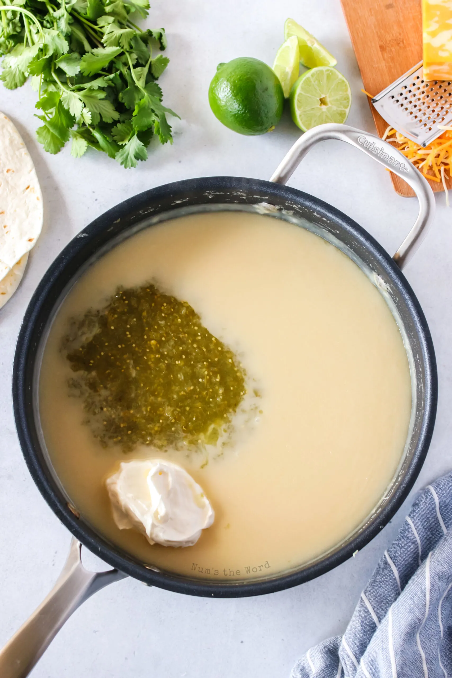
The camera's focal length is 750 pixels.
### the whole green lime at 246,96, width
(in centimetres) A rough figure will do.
That'd be about 5 cm.

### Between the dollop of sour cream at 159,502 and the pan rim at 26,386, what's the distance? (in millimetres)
About 121 mm apart.

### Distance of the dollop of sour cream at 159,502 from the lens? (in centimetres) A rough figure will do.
52 cm or so.

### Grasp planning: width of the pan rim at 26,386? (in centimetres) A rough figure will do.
Close to 30 cm.

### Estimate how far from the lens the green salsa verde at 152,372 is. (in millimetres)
Somewhere near 548 mm.

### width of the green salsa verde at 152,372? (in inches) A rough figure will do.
About 5 in, judging by the image.

